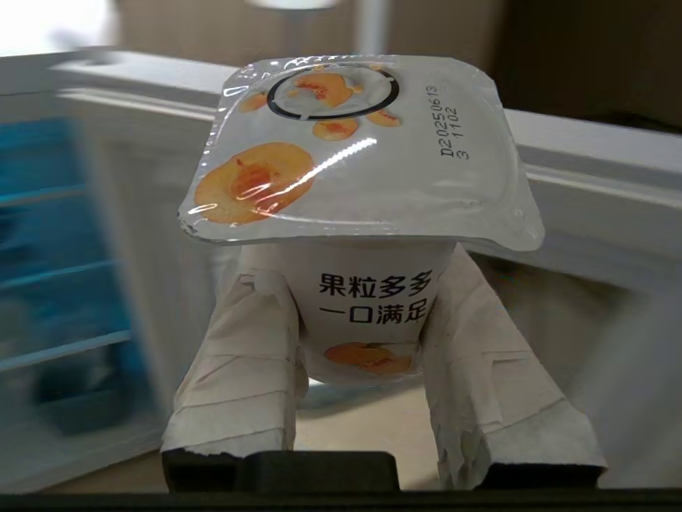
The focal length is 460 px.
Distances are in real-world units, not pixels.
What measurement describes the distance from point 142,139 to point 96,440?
15.97 inches

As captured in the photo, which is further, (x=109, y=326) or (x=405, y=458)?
(x=405, y=458)

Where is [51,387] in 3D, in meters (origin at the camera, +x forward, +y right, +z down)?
(0.461, -0.303, 0.137)

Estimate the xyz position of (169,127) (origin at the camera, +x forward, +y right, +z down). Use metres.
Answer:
(0.236, -0.090, -0.067)

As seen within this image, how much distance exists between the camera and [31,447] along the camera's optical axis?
1.581ft

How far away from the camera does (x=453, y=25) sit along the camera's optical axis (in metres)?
1.02

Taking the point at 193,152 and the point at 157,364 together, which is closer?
the point at 193,152

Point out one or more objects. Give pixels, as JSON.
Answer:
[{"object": "cup", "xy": [366, 212]}]

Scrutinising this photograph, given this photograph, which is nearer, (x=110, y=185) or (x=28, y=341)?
(x=110, y=185)

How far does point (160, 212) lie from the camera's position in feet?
0.90

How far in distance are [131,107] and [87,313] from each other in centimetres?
32.2

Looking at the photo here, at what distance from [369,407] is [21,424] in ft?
1.38

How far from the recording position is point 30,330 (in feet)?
1.46

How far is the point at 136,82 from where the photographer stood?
23.1 centimetres

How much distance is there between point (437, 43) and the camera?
1.03 m

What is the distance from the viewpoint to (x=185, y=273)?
12.01 inches

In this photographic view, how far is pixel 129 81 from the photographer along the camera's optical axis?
0.757 feet

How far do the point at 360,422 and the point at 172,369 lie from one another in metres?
0.32
